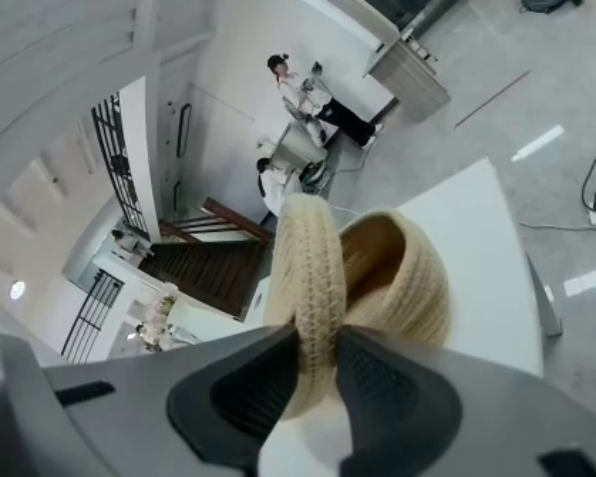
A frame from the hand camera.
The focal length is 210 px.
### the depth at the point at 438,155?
1267 mm

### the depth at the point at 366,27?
1120 mm

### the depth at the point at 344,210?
1960 mm

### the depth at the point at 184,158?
4053 mm

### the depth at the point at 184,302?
552 mm

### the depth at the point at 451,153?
1163 mm

